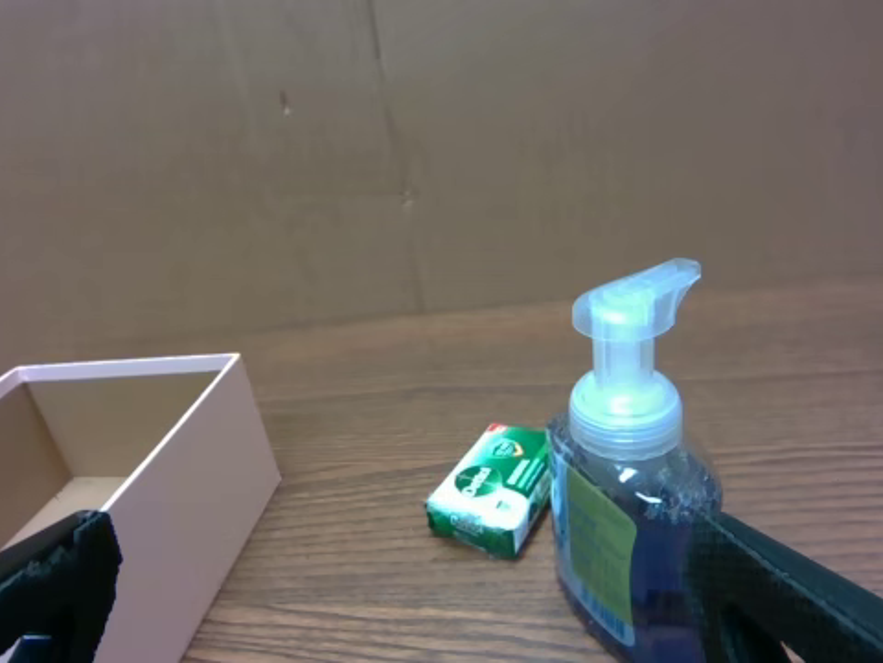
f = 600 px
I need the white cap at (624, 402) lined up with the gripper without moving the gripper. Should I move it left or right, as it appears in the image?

Left

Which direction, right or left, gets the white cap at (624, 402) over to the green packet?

Left

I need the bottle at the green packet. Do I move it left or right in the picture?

Left

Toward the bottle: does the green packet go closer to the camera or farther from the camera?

Closer

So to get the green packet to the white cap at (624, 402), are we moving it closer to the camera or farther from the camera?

Closer

